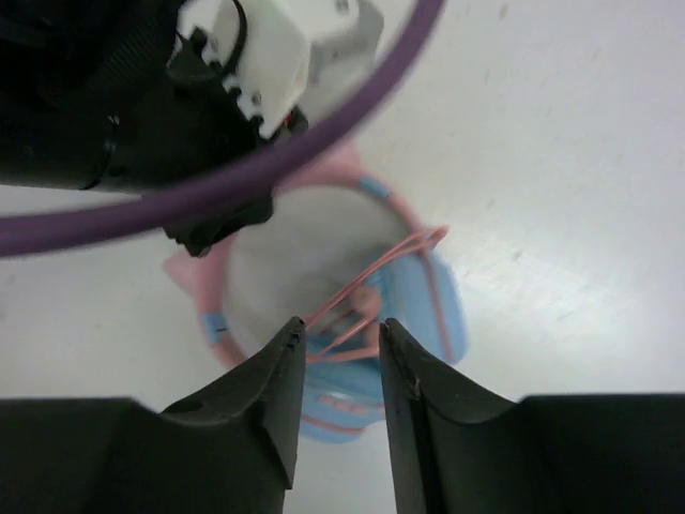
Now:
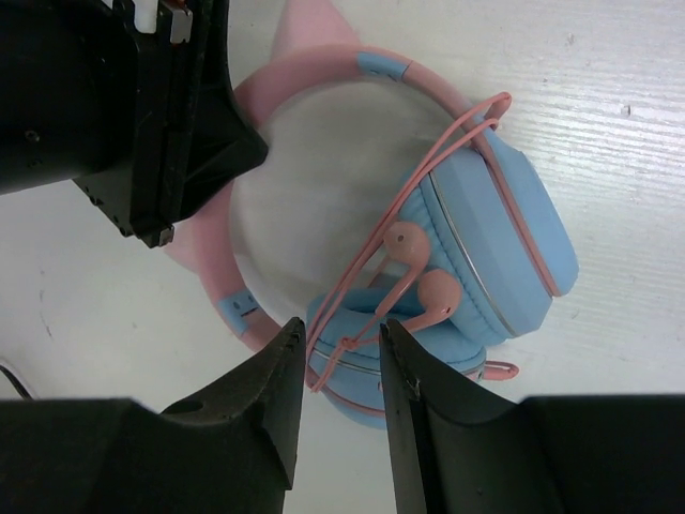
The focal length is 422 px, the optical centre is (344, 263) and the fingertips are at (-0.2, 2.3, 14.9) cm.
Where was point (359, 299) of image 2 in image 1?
[313, 339]
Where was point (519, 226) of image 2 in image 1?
[439, 307]
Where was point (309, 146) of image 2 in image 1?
[302, 222]
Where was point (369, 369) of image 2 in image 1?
[328, 388]
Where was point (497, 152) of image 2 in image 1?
[433, 260]
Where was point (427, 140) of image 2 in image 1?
[387, 243]
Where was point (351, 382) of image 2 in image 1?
[312, 399]
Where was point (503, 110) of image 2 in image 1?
[442, 236]
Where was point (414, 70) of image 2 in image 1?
[393, 196]
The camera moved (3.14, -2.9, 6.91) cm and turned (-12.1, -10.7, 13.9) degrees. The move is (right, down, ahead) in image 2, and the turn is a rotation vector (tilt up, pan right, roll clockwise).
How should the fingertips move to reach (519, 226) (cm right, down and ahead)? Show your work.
In image 1: (439, 307)
Lens distortion: small
Without the rotation = (439, 307) rotated by (12.1, 10.7, -13.9) degrees = (524, 182)
Shift in y = 182 - 226 = -44 px
Pixels from centre = 182 - 263 = -81 px
Depth = (focal length · move down - pixels from centre · move ahead) / shift = (422 · (-2.9) - (-81) · 6.91) / (-44) = (-1223.8 - (-559.71)) / (-44) = -664.09 / (-44) = 15.1 cm
Right of the camera = (x - centre x) · depth / focal length = (519 - 344) · 15.1 / 422 = 6.3 cm
Down from the camera = (y - centre y) · depth / focal length = (226 - 263) · 15.1 / 422 = -1.3 cm
From the fingertips = (right, down, depth) - fingertips = (6.3, -1.3, 15.1) - (-0.2, 2.3, 14.9) = (6.5, -3.6, 0.2) cm
Between the fingers? no
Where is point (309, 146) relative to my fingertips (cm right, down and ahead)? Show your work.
In image 1: (302, 222)
Lens distortion: small
Without the rotation = (302, 222) rotated by (12.1, 10.7, -13.9) degrees = (360, 132)
Shift in x = 360 - 309 = 51 px
Pixels from centre = 360 - 344 = 16 px
Depth = (focal length · move right - pixels from centre · move ahead) / shift = (422 · 3.14 - 16 · 6.91) / 51 = (1325.08 - 110.56) / 51 = 1214.52 / 51 = 23.8 cm
Right of the camera = (x - centre x) · depth / focal length = (309 - 344) · 23.8 / 422 = -2.0 cm
Down from the camera = (y - centre y) · depth / focal length = (146 - 263) · 23.8 / 422 = -6.6 cm
From the fingertips = (right, down, depth) - fingertips = (-2.0, -6.6, 23.8) - (-0.2, 2.3, 14.9) = (-1.8, -8.9, 8.9) cm
Between the fingers? no
